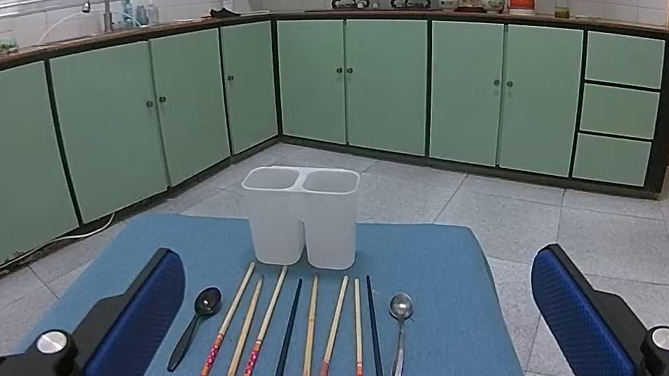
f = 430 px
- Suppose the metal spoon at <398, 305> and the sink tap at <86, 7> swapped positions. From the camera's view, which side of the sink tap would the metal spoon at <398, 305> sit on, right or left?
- Left
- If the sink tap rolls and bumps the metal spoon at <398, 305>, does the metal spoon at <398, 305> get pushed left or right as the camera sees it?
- Right
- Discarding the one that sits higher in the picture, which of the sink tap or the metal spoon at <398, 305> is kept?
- The metal spoon
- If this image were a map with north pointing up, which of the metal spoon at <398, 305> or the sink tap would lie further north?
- The sink tap
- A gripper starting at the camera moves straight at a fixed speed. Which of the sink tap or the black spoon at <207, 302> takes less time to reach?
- The black spoon
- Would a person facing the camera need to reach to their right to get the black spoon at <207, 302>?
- Yes
